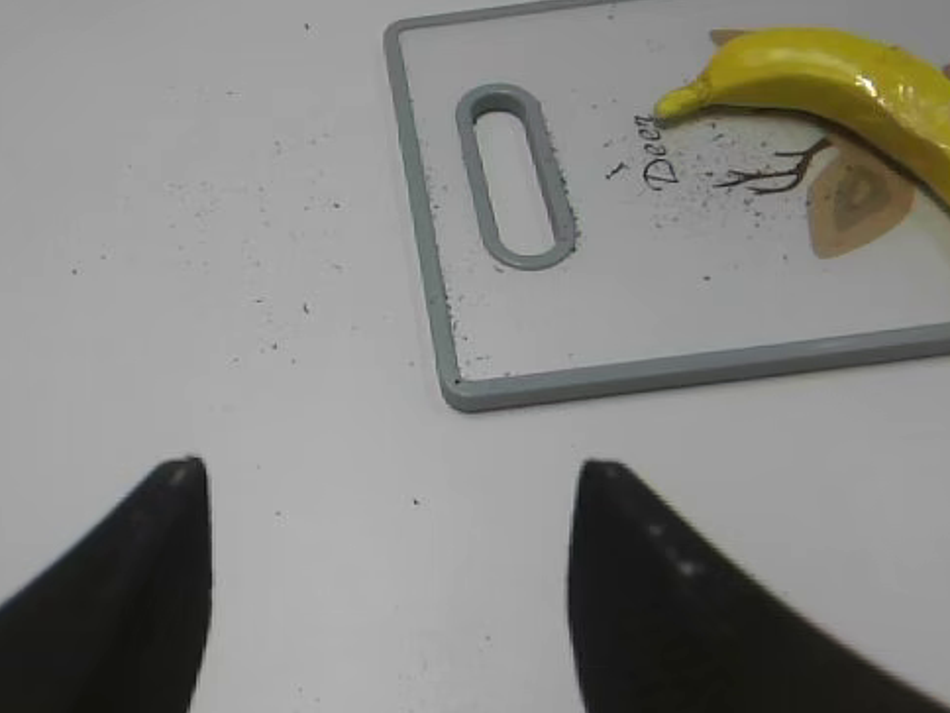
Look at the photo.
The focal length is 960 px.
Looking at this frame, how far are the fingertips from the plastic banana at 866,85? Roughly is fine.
approximately 0.37 m

